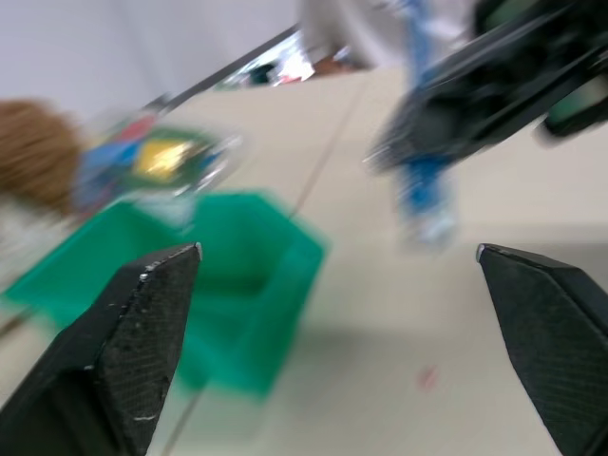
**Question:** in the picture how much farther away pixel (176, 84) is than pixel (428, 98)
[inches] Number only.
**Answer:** 27.5

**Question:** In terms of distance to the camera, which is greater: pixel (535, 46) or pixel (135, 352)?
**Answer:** pixel (535, 46)

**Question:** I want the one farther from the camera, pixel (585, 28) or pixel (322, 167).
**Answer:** pixel (322, 167)

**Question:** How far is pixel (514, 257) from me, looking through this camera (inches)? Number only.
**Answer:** 3.3

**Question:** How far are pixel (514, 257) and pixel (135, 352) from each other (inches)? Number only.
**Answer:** 3.2

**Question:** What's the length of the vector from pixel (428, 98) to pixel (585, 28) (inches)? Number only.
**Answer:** 1.8

